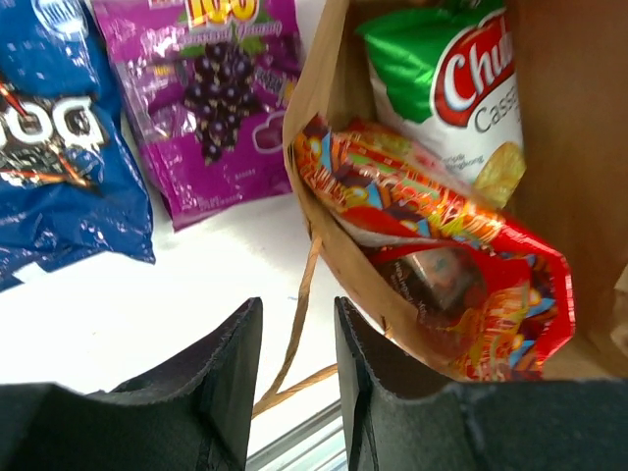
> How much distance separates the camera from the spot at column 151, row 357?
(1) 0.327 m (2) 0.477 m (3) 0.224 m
(1) 0.327 m
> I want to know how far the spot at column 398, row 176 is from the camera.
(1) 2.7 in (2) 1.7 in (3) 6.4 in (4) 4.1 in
(3) 6.4 in
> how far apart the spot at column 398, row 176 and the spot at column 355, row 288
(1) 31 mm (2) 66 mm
(2) 66 mm
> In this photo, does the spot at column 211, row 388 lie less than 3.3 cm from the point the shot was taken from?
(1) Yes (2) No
(2) No
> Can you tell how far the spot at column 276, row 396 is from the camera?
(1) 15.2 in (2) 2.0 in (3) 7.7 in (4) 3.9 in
(1) 15.2 in
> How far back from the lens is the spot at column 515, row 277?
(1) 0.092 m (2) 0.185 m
(2) 0.185 m
